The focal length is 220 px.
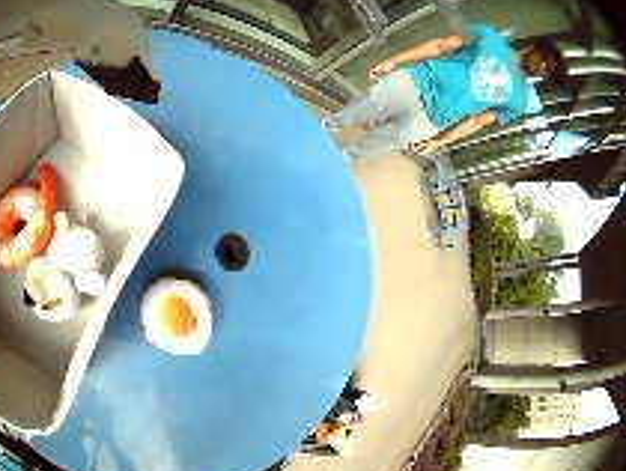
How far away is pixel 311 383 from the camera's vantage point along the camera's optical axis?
50.8 centimetres

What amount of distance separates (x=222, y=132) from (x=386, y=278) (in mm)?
2385

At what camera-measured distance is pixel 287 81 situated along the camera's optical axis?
167.0cm

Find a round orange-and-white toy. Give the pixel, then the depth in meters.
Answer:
(177,314), 0.263 meters

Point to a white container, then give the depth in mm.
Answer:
(105,141), 202 mm

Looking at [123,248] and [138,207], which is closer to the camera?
[123,248]

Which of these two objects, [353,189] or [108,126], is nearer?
[108,126]

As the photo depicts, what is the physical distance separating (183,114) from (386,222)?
259.3 cm

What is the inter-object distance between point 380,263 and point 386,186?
1.08m

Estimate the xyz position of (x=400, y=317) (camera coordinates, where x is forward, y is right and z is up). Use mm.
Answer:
(2664, 1122, -995)

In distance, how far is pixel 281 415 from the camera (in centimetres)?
42.7

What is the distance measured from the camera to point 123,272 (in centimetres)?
15.5

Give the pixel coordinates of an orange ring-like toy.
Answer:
(19, 219)

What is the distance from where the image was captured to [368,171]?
2.62 metres

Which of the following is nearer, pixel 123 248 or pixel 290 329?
pixel 123 248

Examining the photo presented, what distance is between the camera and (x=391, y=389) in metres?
2.38

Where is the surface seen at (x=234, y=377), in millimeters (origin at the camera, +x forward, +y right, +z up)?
(367, -143, -274)

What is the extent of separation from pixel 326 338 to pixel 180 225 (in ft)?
1.49

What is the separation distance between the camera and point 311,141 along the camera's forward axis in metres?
0.64

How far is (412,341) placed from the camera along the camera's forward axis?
114.32 inches
